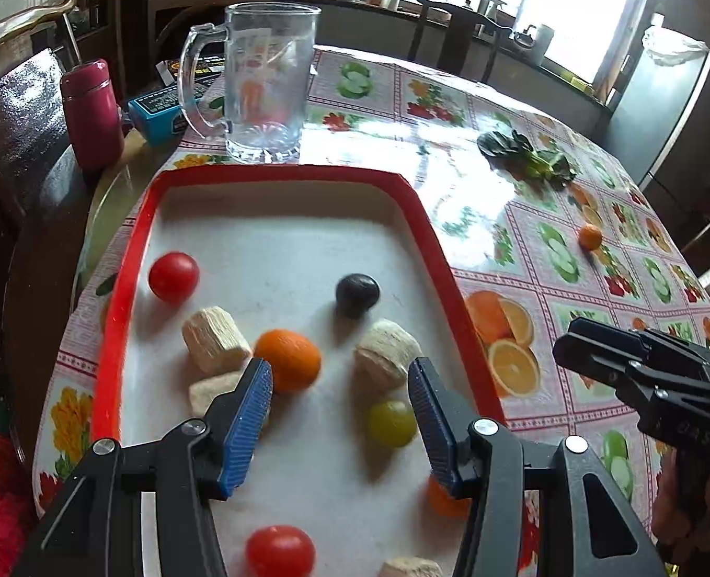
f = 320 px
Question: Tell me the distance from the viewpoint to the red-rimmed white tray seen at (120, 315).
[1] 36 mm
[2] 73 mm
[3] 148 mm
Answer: 3

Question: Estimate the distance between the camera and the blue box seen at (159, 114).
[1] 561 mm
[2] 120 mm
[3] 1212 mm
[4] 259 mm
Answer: 4

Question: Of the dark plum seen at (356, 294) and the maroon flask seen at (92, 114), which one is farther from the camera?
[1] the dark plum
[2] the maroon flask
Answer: 2

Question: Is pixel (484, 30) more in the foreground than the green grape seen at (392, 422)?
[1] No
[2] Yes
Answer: 1

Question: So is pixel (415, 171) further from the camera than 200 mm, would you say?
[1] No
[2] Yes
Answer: 2

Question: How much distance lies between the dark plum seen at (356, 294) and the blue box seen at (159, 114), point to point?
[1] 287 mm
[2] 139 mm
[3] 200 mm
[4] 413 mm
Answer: 1

